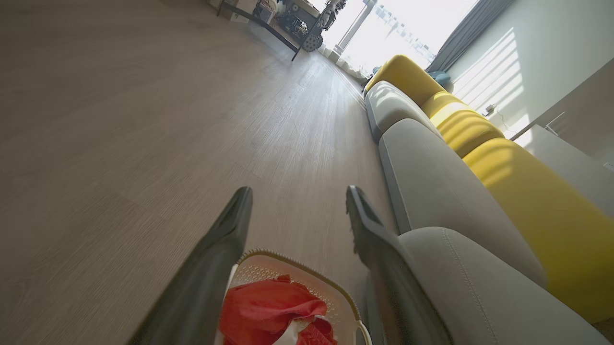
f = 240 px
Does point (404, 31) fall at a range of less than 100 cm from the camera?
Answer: Nope.
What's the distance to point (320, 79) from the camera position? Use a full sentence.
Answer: From the viewpoint of this photo, point (320, 79) is 242.1 cm away.
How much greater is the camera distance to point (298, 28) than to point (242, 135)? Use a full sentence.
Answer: The depth of point (298, 28) exceeds that of point (242, 135) by 216.2 cm.
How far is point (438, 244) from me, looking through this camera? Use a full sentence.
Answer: In this image, the depth of point (438, 244) is roughly 58.4 cm.
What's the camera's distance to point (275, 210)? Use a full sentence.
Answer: Looking through the camera, point (275, 210) is about 78.7 cm away.
